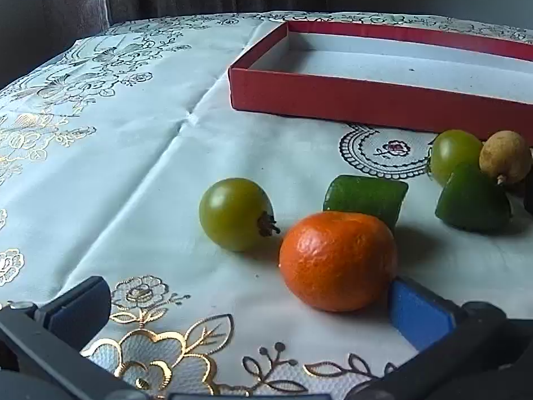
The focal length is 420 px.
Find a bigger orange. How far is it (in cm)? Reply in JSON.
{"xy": [339, 260], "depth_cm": 14.0}
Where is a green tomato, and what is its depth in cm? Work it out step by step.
Pixel: (235, 209)
Edges: (219, 181), (252, 246)
Span in pixels = sqrt((252 - 219)**2 + (246 - 181)**2) = 73 px
Actual span ~ 3.2 cm
Distance = focal length * actual span / span in pixels = 420 * 3.2 / 73 = 18.4 cm
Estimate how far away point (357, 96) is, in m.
0.283
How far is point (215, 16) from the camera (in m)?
0.656
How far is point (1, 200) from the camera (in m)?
0.241
